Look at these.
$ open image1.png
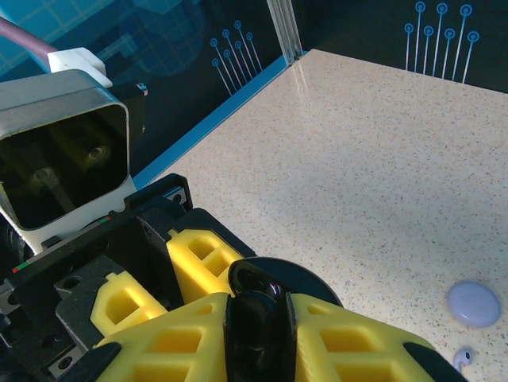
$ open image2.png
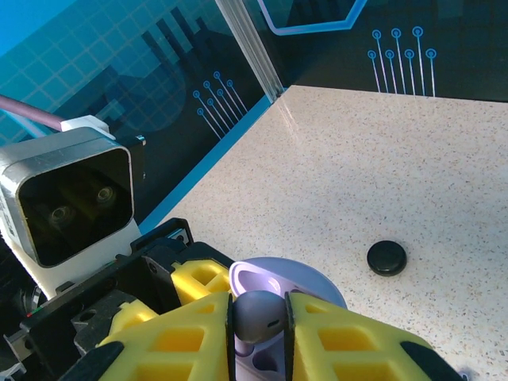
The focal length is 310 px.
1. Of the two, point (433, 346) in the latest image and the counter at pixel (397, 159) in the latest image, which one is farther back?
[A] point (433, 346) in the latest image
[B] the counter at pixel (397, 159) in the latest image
B
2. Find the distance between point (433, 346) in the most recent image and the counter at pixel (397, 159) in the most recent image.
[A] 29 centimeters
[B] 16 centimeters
A
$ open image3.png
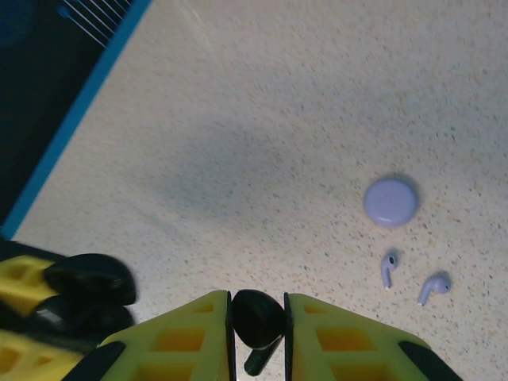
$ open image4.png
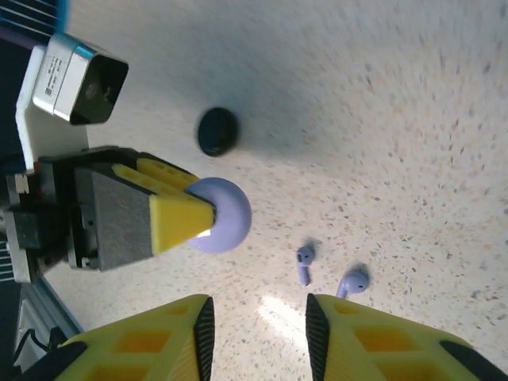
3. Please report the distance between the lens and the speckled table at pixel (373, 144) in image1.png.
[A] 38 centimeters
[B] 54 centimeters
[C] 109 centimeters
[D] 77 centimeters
B
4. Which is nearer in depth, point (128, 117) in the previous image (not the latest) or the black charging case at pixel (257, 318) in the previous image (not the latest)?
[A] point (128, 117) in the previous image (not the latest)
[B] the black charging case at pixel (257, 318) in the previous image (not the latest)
B
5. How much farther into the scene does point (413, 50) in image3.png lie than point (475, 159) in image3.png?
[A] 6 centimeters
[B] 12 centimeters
A
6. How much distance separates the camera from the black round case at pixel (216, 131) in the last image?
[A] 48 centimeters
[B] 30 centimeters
B
